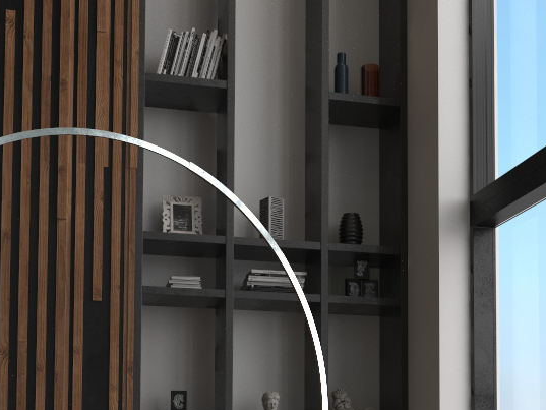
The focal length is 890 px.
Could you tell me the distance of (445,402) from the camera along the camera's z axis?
4.25m

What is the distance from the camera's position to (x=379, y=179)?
5.33m

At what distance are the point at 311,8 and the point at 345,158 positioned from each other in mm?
829

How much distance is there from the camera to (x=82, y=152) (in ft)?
14.6

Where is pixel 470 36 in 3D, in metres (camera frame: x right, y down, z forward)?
(0.99, -0.82, 4.79)

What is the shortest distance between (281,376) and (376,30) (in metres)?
2.12

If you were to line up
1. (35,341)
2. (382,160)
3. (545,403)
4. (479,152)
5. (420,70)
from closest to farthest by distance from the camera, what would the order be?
(545,403)
(35,341)
(479,152)
(420,70)
(382,160)

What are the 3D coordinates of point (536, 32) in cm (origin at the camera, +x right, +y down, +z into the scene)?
(119, -76, 433)

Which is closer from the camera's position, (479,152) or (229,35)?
(479,152)

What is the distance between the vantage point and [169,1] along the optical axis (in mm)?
5338

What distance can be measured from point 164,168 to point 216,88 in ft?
1.72

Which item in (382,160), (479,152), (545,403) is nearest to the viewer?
(545,403)

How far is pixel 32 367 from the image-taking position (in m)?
4.14

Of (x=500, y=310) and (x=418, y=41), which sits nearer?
(x=500, y=310)

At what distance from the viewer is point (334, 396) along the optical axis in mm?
4755

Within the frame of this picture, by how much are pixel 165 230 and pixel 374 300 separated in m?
1.17

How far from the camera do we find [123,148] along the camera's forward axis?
454cm

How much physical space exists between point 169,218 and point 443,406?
5.97 ft

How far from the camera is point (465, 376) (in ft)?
14.1

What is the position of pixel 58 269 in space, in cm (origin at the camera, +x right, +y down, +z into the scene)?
(-102, 30, 428)

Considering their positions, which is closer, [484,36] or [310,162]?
[484,36]

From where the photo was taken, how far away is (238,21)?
5398 millimetres

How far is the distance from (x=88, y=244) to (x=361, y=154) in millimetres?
1773
